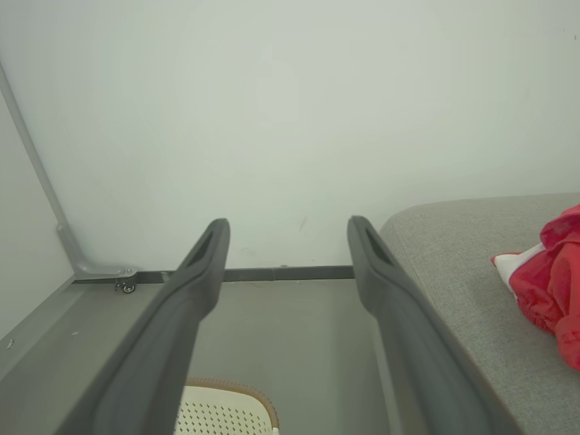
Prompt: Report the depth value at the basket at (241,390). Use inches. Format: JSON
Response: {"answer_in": 18.9}

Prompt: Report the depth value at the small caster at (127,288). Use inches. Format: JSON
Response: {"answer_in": 39.4}

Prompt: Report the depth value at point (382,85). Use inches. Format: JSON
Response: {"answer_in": 28.5}

